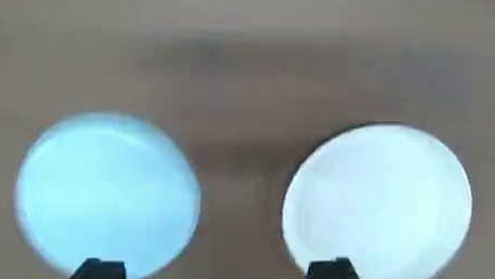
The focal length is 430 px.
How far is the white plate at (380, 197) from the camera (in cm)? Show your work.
Actual size: about 18.6 cm
Edges: (294, 175), (464, 238)
Apparent size = sqrt((464 - 294)^2 + (238 - 175)^2) = 181 px
Distance from the camera = focal length * actual size / apparent size = 430 * 18.6 / 181 = 44.2 cm
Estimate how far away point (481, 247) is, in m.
0.451
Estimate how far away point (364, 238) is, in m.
0.442
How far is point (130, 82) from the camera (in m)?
0.401
